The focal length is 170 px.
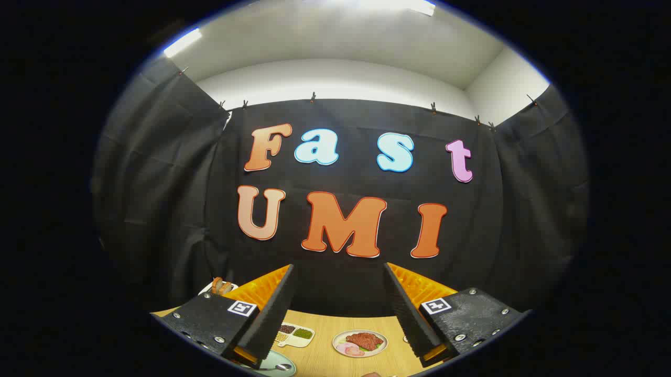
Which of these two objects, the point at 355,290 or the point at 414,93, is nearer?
the point at 355,290

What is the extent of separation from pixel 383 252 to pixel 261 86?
1628mm

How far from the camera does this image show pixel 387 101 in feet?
3.10

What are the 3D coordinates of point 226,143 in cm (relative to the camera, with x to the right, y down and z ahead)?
(-77.3, -40.6, 93.1)

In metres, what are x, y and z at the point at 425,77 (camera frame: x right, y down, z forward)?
(0.740, -1.164, 0.992)

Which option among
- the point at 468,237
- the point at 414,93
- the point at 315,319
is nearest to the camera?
the point at 315,319

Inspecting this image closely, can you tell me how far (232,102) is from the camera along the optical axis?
1.02m

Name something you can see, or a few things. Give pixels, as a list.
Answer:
- white divided tray (294, 335)
- pale green plate (285, 376)
- desk (324, 356)

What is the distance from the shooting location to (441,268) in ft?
2.24

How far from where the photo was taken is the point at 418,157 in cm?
78.3

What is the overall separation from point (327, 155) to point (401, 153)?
1.218ft

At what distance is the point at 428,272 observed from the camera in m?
0.69

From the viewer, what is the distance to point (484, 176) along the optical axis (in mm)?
719

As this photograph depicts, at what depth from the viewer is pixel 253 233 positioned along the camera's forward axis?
81.7 centimetres

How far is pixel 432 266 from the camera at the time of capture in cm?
69.2

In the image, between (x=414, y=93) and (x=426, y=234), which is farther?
(x=414, y=93)

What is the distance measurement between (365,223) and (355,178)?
0.797 feet

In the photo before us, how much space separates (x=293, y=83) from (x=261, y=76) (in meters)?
0.45
